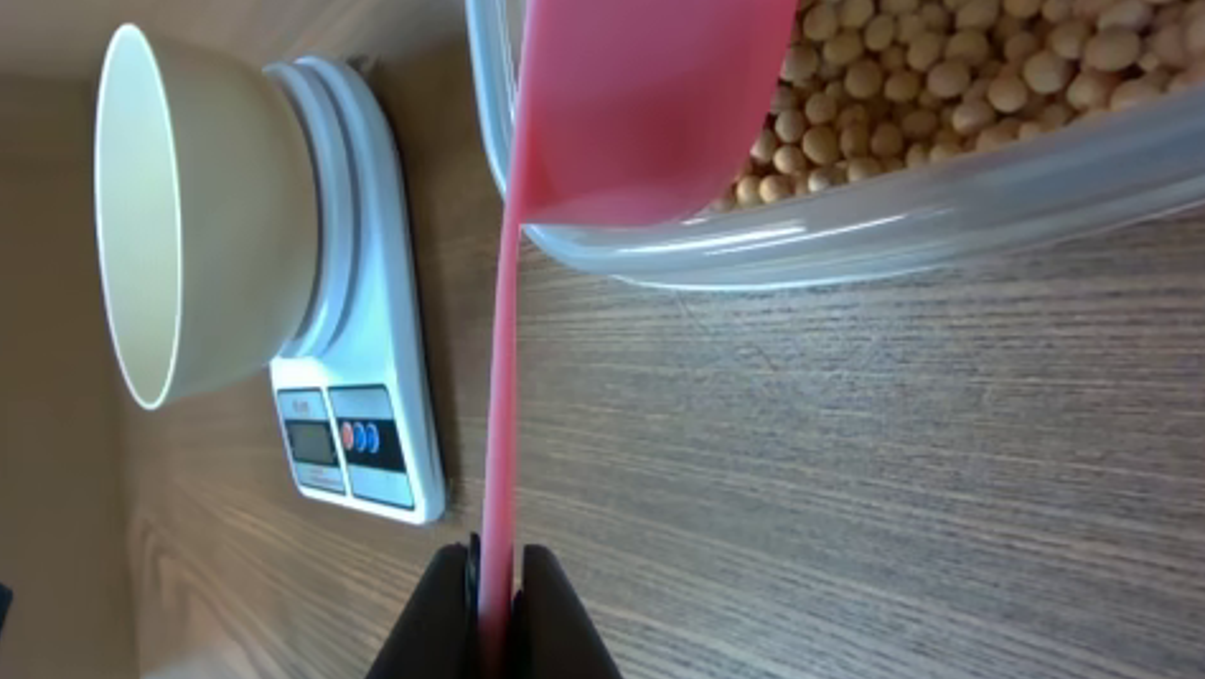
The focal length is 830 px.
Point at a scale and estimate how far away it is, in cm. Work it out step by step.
Location: (344, 372)
Opposite edges: (305, 57), (368, 513)
Apparent size = √((368 - 305)² + (513 - 57)²) = 460 px
Actual size ≈ 21.3 cm
Depth = focal length × actual size / apparent size = 830 × 21.3 / 460 = 38.4 cm
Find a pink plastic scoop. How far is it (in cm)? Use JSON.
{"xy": [626, 158], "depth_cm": 11.7}
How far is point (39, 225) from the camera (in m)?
1.041
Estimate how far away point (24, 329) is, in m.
1.019
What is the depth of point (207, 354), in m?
0.323
